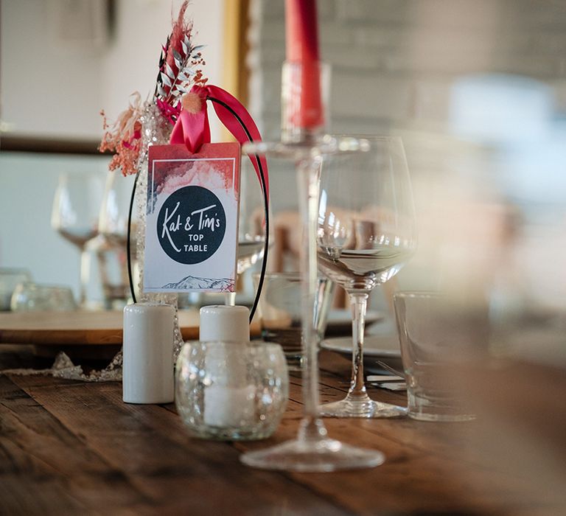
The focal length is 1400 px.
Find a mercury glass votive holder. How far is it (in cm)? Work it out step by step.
Position in the image: (231, 388)
Edges: (176, 388), (288, 390)
Apparent size = sqrt((288 - 176)^2 + (390 - 388)^2) = 112 px
Physical size ≈ 7.4 cm
Depth = focal length * physical size / apparent size = 1400 * 7.4 / 112 = 92.5 cm
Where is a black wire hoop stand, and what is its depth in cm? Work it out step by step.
Position in the image: (265, 215)
Edges: (135, 301), (259, 155)
Apparent size = sqrt((259 - 135)^2 + (301 - 155)^2) = 192 px
Physical size ≈ 16.6 cm
Depth = focal length * physical size / apparent size = 1400 * 16.6 / 192 = 121.0 cm
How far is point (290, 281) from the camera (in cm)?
137.1
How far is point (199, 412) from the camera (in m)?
0.928
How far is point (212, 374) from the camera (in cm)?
92.0
